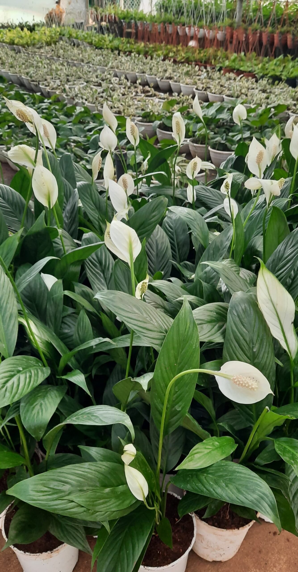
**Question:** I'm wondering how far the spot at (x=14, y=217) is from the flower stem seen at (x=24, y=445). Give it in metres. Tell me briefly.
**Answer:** Around 0.609m.

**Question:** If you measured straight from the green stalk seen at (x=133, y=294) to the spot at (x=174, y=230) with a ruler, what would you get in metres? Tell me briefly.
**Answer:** Straight line: 0.502m.

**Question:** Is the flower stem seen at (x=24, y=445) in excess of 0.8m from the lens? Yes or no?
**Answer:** Yes.

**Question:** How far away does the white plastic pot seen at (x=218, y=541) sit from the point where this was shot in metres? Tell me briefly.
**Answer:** 1.081m, roughly.

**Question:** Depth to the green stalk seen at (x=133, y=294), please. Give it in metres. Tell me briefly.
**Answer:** I'd say 1.008m.

